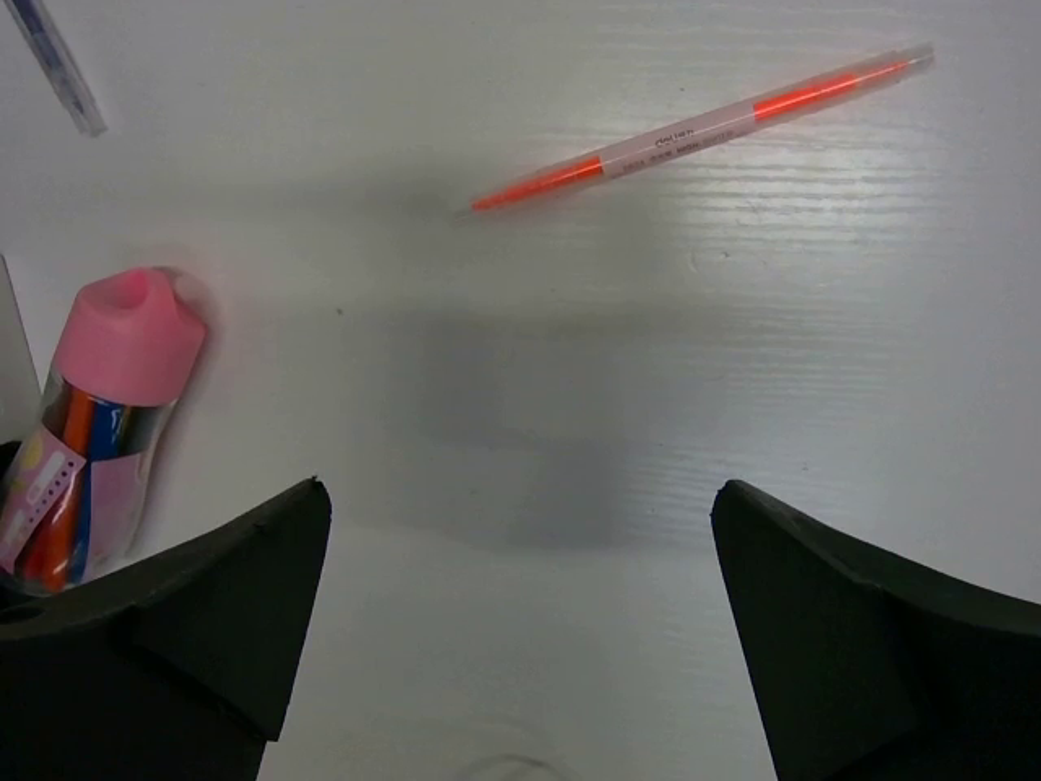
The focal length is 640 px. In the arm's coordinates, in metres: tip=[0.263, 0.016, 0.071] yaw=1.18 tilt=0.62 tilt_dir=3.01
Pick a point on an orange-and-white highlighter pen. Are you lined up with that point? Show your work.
Orange-and-white highlighter pen: pixel (721, 126)
Spot straight below the gripper: (567, 394)
Error right in the picture ≈ 0.049 m
Error up in the picture ≈ 0.089 m
Picture right, in the arm's axes = (cos(yaw), sin(yaw)) = (cos(1.18), sin(1.18)) = (0.381, 0.925)
Picture up, in the arm's axes = (-sin(yaw), cos(yaw)) = (-0.925, 0.381)
Move = error right · picture right + error up · picture up = 0.049 · (0.381, 0.925) + 0.089 · (-0.925, 0.381) = (-0.064, 0.079) m
Target = tip + move = (0.263, 0.016) + (-0.064, 0.079) = (0.199, 0.095) m
Distance to move = √((-0.064)² + 0.079²) = 0.102 m
Lined up (within 0.02 m)? 0.102 ≥ 0.02, so no
